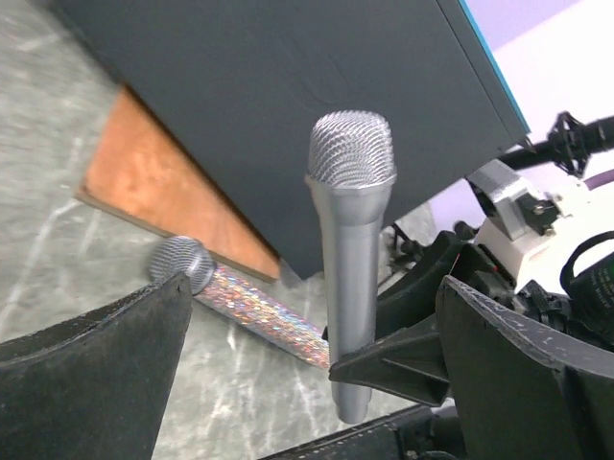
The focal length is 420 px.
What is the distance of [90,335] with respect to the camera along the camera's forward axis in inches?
3.52

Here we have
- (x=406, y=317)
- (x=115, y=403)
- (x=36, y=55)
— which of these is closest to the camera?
(x=115, y=403)

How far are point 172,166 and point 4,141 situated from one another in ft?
0.443

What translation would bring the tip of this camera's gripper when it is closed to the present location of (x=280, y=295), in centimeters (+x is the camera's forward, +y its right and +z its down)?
(33.9, -3.3, 5.9)

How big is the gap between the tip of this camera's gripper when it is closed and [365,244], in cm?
9.5

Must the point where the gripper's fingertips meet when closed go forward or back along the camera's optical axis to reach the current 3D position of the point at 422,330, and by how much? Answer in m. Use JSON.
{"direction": "forward", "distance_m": 0.111}

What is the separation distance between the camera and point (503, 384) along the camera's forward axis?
0.292ft

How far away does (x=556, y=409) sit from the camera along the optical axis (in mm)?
67

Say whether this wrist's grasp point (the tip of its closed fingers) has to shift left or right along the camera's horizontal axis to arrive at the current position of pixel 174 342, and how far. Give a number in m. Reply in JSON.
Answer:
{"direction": "left", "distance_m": 0.045}

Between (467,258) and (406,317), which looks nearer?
(467,258)

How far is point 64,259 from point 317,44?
0.279 metres

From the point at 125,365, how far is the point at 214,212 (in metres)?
0.346

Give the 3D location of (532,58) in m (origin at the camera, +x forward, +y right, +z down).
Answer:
(0.875, 0.495, -0.375)

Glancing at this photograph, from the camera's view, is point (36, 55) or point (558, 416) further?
point (36, 55)

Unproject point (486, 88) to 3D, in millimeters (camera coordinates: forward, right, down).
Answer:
(385, 172, -135)

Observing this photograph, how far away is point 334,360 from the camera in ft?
0.925

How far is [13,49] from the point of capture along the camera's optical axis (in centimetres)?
36.0

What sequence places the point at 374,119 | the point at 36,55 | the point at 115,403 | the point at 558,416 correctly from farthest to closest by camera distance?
1. the point at 36,55
2. the point at 374,119
3. the point at 115,403
4. the point at 558,416

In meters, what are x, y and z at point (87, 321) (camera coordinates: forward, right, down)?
(0.099, -0.051, 0.021)

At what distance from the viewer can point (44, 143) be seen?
0.350 metres

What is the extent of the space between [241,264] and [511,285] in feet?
0.903

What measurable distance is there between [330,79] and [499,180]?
201mm

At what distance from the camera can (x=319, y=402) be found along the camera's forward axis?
1.559 feet

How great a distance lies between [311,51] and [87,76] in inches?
8.40

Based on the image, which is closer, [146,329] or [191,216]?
[146,329]

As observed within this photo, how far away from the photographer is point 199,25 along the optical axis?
0.374 meters

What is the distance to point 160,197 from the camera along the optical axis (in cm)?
40.0
